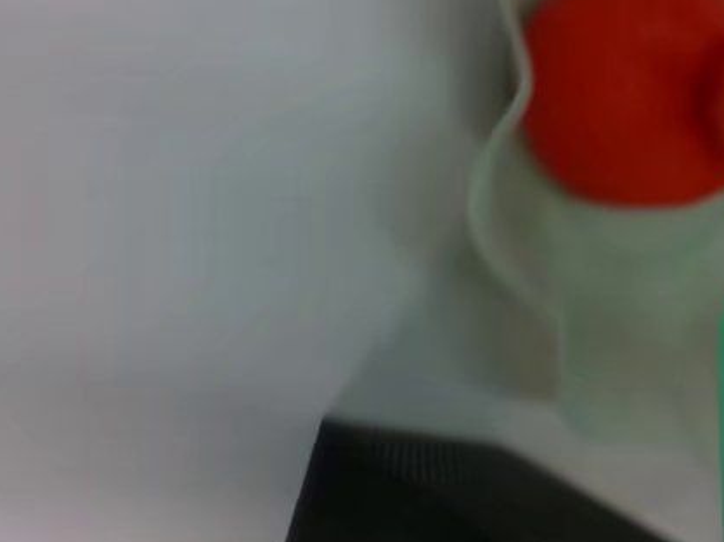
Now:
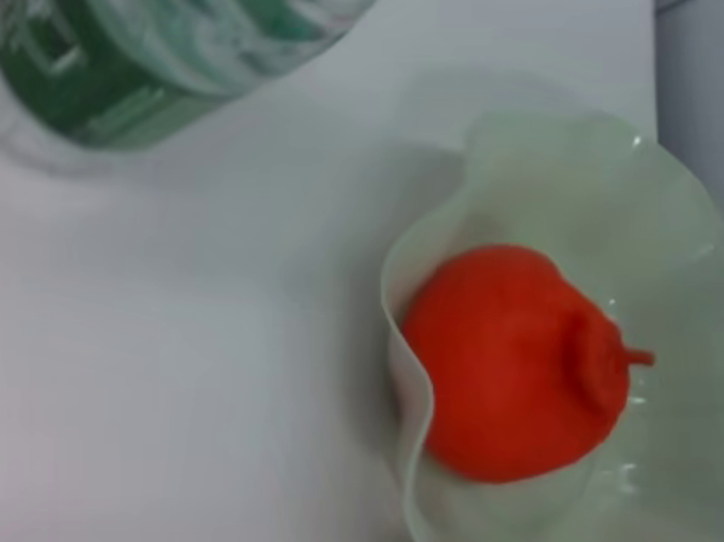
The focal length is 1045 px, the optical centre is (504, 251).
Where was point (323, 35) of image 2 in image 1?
out of view
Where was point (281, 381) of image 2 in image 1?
[390, 36]
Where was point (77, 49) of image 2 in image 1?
out of view
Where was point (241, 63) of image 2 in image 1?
out of view
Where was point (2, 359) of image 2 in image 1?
out of view
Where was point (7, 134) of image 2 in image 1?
out of view
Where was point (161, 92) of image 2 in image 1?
out of view
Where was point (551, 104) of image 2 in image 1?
out of view
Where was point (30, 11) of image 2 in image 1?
out of view
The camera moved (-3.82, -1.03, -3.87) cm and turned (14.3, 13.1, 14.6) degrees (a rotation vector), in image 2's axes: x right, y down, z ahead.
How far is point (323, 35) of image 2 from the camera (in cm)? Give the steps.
Match in image 1: out of view, so can't triangulate
Depth ≈ 23.3 cm
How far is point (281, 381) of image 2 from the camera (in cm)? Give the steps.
Match in image 1: (390, 36)
Lens distortion: small
Without the rotation = (390, 36) rotated by (-14.3, -13.1, -14.6) degrees = (123, 362)
Parallax in x = 123 - 281 = -158 px
Pixels from centre = 123 - 504 = -381 px
Depth = (focal length * move right - pixels from centre * move ahead) / parallax = (1045 * (-3.82) - (-381) * (-3.87)) / (-158) = (-3991.9 - 1474.47) / (-158) = -5466.37 / (-158) = 34.6 cm
